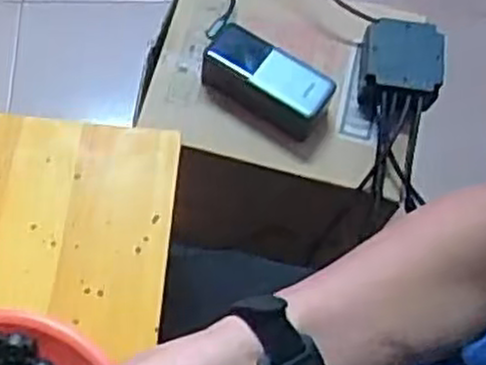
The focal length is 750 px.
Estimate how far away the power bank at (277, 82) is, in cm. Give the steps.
Edge pixels: (207, 45), (323, 115)
Physical size ≈ 14.0 cm
Size in pixels = √((323 − 207)² + (115 − 45)²) = 135 px
Depth = focal length × physical size / size in pixels = 750 × 14.0 / 135 = 77.8 cm
